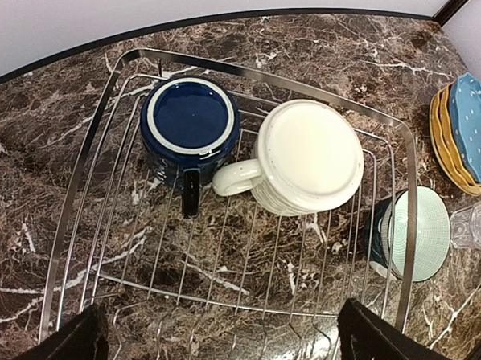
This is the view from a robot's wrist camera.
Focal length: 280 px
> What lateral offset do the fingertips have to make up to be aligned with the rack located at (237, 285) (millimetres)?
Maybe 19 mm right.
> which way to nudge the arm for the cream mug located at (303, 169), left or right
From what I can see, right.
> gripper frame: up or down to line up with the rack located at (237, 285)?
The gripper should go down.
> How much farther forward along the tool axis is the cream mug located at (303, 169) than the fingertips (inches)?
5.4 in.
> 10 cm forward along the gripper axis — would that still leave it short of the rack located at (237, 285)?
yes
